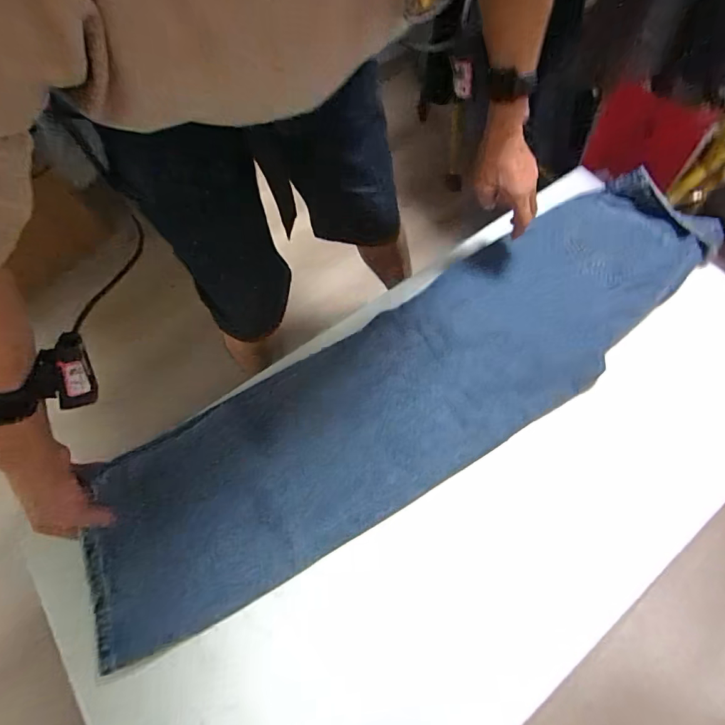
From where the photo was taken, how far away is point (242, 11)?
0.229 m

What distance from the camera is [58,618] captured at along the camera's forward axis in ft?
1.813

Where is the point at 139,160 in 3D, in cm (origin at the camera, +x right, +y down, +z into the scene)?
(-26.3, -24.3, 54.9)

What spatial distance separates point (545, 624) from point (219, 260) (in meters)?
0.629

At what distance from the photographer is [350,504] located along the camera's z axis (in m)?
0.550

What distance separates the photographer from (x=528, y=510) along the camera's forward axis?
0.648m

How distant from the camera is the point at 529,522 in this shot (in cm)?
63.6

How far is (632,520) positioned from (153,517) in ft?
1.943

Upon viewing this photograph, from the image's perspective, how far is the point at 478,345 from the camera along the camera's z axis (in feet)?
1.950

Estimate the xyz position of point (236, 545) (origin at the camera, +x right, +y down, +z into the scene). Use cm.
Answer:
(-14.1, 20.7, 55.2)

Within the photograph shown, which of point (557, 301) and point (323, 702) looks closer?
point (323, 702)

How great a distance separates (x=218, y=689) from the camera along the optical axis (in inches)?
19.98

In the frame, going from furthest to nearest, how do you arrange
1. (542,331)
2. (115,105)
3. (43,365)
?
(542,331)
(43,365)
(115,105)

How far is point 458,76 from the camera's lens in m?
0.493

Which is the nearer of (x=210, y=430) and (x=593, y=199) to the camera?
(x=210, y=430)

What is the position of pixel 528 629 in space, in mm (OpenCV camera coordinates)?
(200, 315, 552)

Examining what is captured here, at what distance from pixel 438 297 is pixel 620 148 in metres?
0.543

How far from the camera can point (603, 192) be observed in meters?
0.697

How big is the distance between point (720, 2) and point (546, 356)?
0.566m

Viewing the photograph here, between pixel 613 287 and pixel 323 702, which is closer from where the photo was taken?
pixel 323 702

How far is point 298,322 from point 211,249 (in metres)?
0.431

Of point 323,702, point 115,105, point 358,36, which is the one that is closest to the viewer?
point 115,105

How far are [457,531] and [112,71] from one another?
2.079ft
